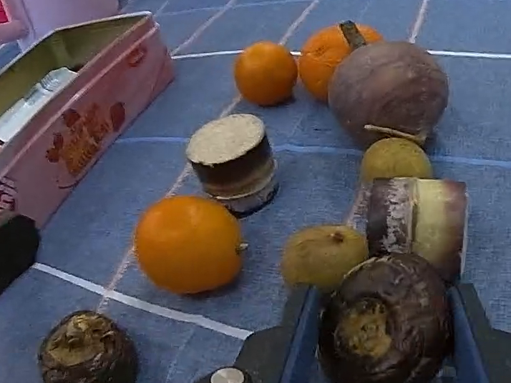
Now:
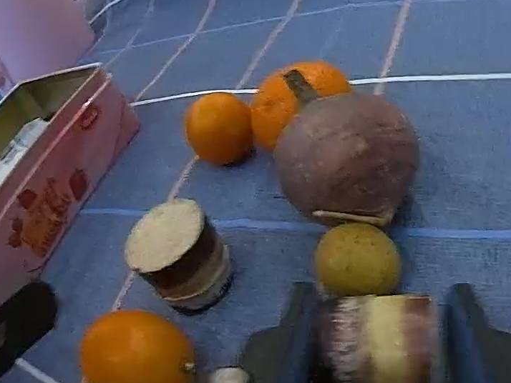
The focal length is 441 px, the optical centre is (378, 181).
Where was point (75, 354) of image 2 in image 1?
[109, 252]
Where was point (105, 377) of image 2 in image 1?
[158, 255]
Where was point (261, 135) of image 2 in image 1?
[308, 78]
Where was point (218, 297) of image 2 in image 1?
[264, 202]
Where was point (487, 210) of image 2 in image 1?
[499, 146]
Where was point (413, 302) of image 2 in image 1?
[453, 183]
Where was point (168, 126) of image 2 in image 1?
[206, 76]
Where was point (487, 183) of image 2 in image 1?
[498, 128]
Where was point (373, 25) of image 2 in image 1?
[398, 11]
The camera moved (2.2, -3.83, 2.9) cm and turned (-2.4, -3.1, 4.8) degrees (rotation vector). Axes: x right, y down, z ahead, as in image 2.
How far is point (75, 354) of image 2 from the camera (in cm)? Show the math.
Same point in image 1: (109, 252)
Lens distortion: too large to triangulate
Estimated depth ~ 14.2 cm
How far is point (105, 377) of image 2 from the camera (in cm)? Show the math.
Same point in image 1: (158, 255)
Lens distortion: too large to triangulate
Estimated depth ~ 10.9 cm
